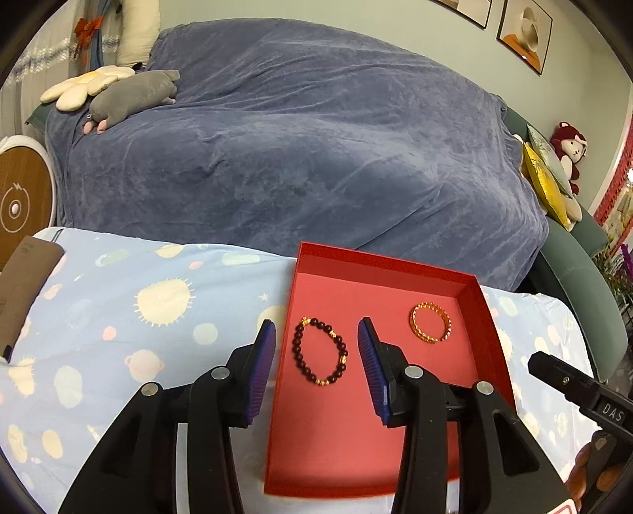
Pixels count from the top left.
Measured from the camera, is point (447,216) farther than point (408,131)? (yes/no)

No

Can you tell if point (382,288) is closer to the camera than point (184,351)? (yes/no)

No

what is distance of point (449,166) to the camera
[m] Reply in plain English.

Roughly 0.772 meters from the viewpoint.

Tell me the distance from the camera to point (431,188). [m] Reply in plain English.

Depth: 0.684 meters.

What is the depth value of point (182,397) (m)? Reply in plain English.

Estimated at 0.066 meters.

Report the point-to-point distance between point (431,188) and point (382,288). [m] Reply in plain English.

I'd say 0.541 meters.

